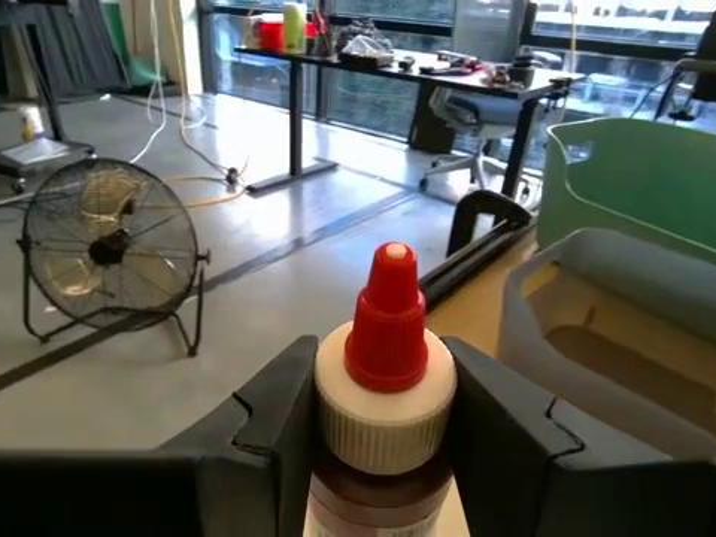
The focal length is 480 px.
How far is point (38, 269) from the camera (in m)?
1.515
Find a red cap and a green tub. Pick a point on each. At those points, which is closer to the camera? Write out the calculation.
Red cap: pixel (384, 360), depth ≈ 8.6 cm
Green tub: pixel (695, 191), depth ≈ 48.7 cm
Depths: 8.6 < 48.7
Answer: red cap
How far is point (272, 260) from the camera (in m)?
2.188
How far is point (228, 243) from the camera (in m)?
2.297
